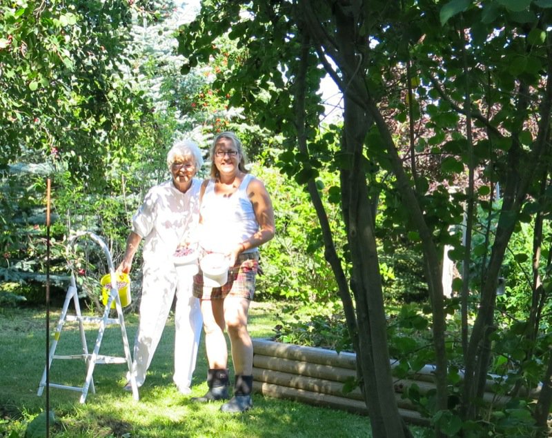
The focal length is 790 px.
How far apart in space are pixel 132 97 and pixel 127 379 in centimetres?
210

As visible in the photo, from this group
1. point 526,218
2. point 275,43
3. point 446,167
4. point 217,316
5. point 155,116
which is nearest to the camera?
point 526,218

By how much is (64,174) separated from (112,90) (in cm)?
568

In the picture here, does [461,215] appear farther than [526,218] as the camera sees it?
Yes

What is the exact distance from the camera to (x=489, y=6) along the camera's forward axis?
47.2 inches

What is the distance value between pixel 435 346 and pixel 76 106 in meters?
4.59

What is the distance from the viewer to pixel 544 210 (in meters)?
1.83

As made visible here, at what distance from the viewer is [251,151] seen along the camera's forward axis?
690 inches

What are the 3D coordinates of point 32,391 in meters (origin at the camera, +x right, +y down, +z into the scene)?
(-1.82, 1.29, 5.90)

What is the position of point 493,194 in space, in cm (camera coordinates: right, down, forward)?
(57, -6, 207)

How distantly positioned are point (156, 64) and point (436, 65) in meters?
13.4

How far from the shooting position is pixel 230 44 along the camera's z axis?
14812 millimetres

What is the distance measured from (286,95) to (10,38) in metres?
2.53

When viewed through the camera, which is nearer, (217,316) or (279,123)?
(279,123)

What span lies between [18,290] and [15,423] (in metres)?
9.73

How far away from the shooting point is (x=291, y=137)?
278cm

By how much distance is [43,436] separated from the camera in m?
3.22

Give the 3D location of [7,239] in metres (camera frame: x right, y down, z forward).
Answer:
(-1.61, 0.12, 4.76)

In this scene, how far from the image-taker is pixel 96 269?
43.2 ft

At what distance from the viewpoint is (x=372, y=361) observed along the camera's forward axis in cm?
222

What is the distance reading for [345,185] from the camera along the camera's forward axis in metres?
2.26

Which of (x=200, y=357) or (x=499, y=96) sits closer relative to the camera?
(x=499, y=96)

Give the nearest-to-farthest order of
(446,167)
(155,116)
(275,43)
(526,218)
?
(526,218) < (446,167) < (275,43) < (155,116)
